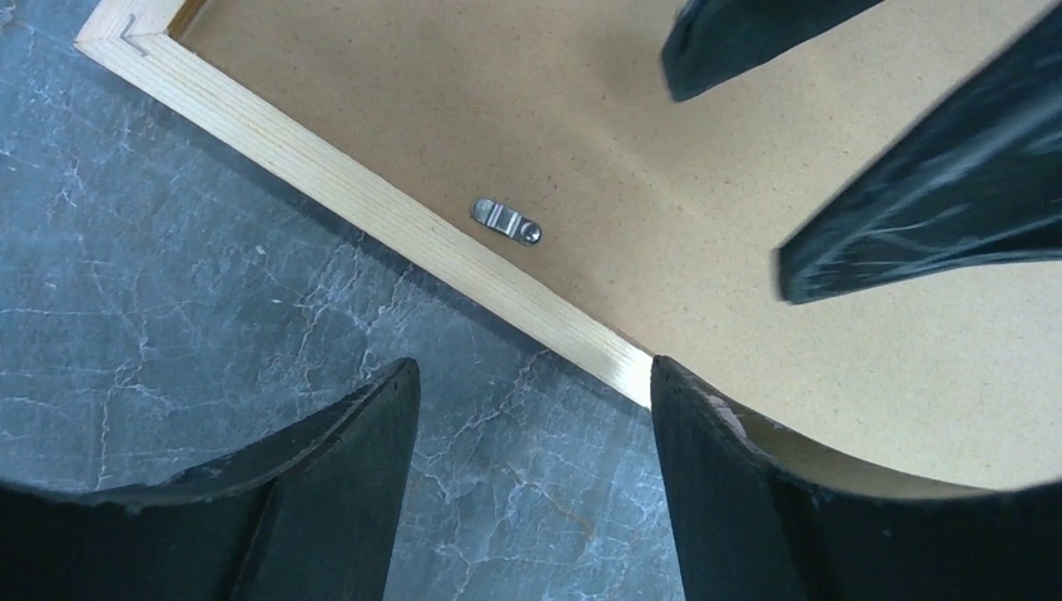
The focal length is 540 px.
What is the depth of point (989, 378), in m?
0.212
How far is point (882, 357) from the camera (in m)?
0.200
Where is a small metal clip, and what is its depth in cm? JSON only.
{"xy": [492, 213], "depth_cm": 16.2}
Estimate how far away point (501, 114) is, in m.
0.163
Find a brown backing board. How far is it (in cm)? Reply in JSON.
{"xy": [901, 369], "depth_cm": 20.2}
